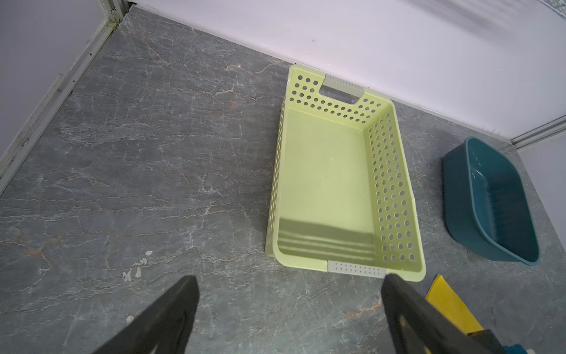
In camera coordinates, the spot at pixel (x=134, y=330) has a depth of 7cm.
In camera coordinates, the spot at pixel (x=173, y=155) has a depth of 30cm.
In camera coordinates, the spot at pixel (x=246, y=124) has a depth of 36cm.
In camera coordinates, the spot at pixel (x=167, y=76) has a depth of 35cm.
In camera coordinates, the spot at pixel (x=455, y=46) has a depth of 45cm.
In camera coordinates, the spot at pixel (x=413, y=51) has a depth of 46cm.
